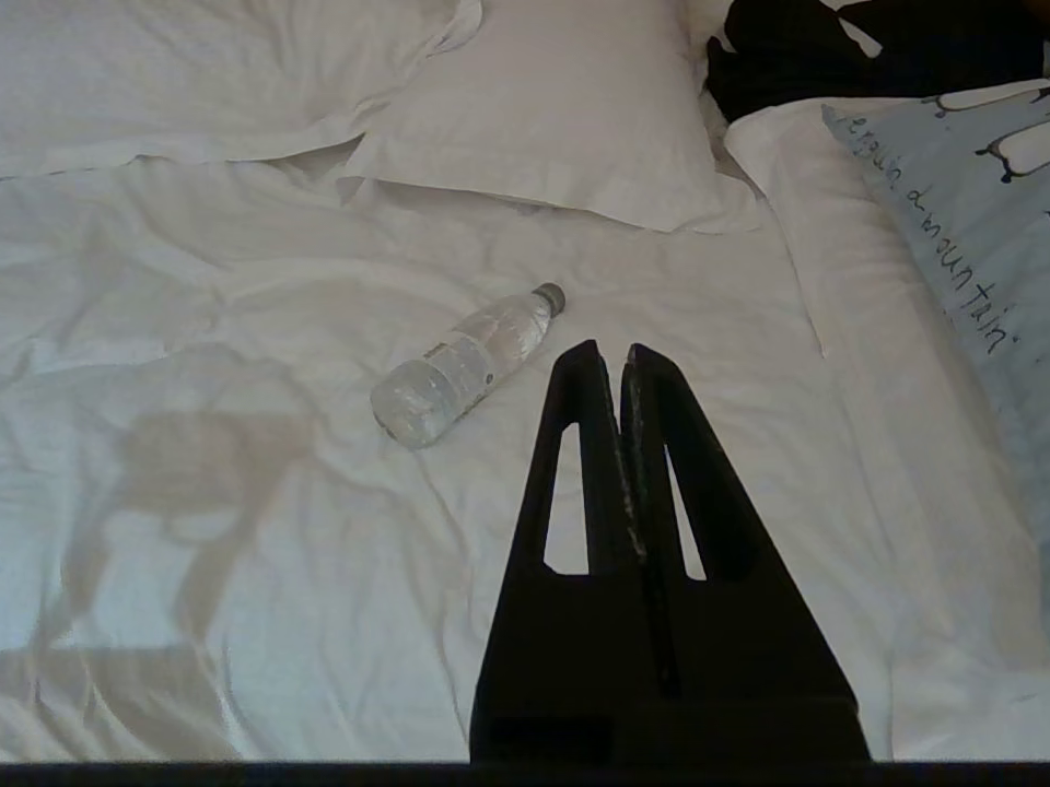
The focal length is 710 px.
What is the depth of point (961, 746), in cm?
40.2
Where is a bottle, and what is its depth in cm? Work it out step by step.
Position in the image: (436, 384)
Edges: (449, 333), (496, 385)
Apparent span = sqrt((496 - 449)^2 + (385 - 333)^2) = 70 px
Real span ≈ 5.9 cm
Depth = focal length * real span / apparent span = 710 * 5.9 / 70 = 59.8 cm
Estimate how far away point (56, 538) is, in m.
0.504
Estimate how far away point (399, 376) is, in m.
0.577
